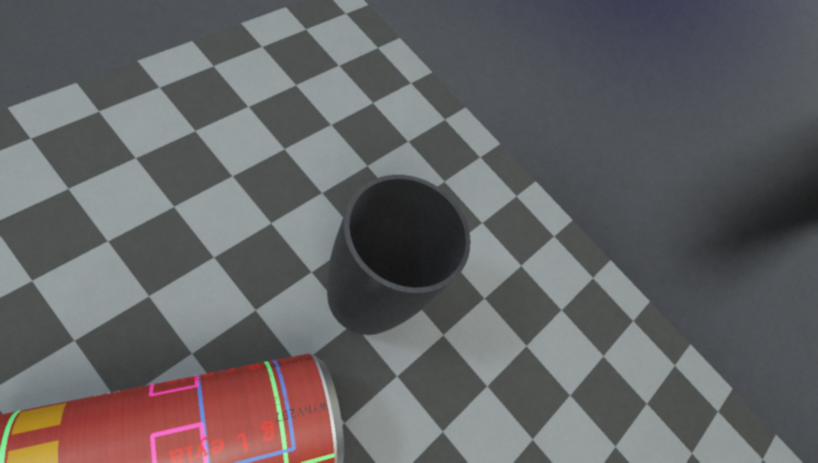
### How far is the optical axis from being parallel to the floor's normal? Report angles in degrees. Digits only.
32

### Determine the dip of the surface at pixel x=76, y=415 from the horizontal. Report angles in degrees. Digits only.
40

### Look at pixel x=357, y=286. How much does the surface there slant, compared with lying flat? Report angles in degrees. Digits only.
89

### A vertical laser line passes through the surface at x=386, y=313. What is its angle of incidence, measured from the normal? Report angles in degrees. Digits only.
88

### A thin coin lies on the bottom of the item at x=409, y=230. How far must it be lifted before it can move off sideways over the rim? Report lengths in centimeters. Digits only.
7.6

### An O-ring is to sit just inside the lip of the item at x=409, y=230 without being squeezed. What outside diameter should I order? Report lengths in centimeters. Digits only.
5.1

